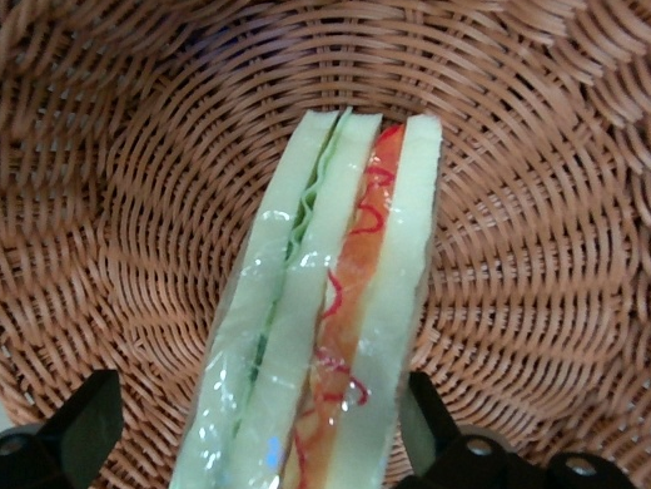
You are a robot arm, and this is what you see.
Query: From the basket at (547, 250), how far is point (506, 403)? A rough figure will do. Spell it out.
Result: seven centimetres
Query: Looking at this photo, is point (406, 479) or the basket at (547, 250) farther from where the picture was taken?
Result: the basket at (547, 250)
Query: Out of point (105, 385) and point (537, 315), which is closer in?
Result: point (105, 385)
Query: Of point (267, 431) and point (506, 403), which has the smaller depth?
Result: point (267, 431)
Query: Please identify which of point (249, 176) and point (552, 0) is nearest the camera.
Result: point (552, 0)
